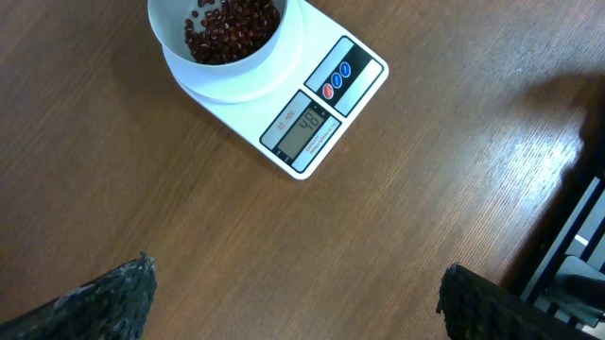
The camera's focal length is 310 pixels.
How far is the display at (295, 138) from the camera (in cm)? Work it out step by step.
Actual size ~ 5.2 cm
Endpoints: (284, 153), (316, 113)
Size in pixels = sqrt((316 - 284)**2 + (153 - 113)**2) = 51 px
Depth = focal length * actual size / size in pixels = 310 * 5.2 / 51 = 31.6 cm
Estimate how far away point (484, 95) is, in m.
0.326
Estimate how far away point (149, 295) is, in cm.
9.4
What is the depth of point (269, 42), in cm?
25.4
